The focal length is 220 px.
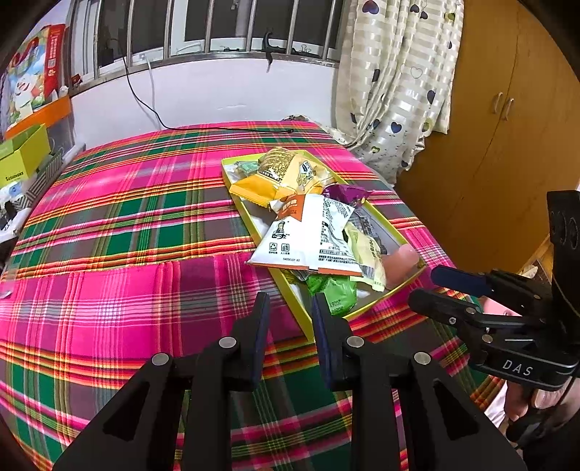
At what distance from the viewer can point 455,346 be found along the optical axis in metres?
0.180

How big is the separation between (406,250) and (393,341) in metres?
0.093

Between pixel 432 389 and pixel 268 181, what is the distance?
0.216 metres

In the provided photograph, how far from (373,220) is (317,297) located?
0.640ft

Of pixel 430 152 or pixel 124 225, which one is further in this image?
pixel 430 152

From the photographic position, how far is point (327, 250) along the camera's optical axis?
167mm

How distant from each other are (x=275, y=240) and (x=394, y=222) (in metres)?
0.228

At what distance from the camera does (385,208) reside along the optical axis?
0.337 metres

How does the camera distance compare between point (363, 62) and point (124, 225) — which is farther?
point (363, 62)

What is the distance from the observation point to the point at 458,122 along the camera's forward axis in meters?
0.629

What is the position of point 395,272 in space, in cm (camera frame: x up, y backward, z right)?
(-3.1, -21.3, 11.2)

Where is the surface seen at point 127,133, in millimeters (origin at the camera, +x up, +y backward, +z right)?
(398, -581, -584)

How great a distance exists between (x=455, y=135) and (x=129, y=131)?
1.290m

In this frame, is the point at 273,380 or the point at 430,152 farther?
the point at 430,152

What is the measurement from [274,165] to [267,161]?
12 mm

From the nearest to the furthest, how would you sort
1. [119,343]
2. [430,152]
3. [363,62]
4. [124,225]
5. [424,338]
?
1. [119,343]
2. [424,338]
3. [124,225]
4. [363,62]
5. [430,152]

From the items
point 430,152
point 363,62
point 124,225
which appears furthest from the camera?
point 430,152

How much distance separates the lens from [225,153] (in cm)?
40.7

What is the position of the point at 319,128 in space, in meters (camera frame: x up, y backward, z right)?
(0.341, -0.596, 0.092)

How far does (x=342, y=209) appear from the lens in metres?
0.207

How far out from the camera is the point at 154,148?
414mm

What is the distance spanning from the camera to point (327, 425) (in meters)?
0.131

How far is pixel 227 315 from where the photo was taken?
7.50 inches
